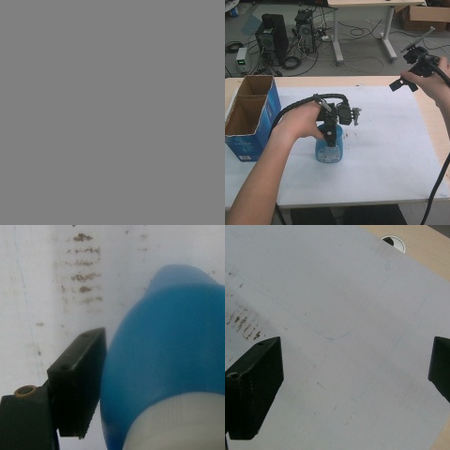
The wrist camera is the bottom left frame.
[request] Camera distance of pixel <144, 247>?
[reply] about 19.7 cm
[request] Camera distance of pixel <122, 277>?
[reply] about 21.0 cm
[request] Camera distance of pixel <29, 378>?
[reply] about 26.9 cm
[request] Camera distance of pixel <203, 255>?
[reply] about 18.7 cm
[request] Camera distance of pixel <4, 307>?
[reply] about 24.8 cm
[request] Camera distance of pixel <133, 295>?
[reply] about 21.3 cm
